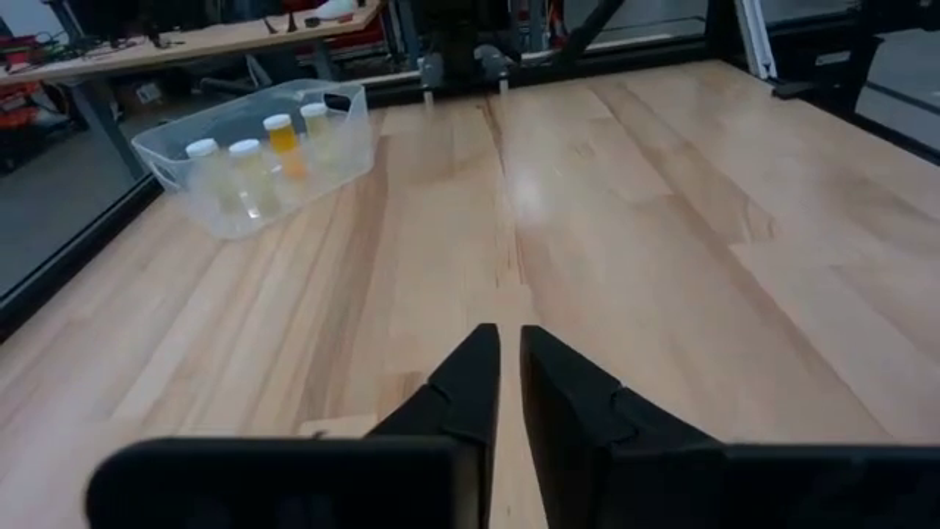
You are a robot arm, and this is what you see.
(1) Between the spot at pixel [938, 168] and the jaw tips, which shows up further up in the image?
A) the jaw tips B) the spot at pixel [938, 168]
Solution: B)
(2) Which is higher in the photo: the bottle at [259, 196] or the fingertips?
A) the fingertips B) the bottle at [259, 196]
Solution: B)
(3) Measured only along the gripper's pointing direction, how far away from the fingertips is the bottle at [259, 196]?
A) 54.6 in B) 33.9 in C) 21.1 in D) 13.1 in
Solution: D)
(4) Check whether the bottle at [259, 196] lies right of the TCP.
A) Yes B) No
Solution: B)
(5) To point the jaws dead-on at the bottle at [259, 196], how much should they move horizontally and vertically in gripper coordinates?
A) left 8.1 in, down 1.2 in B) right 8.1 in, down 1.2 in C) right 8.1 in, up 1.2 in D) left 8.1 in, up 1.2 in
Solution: A)
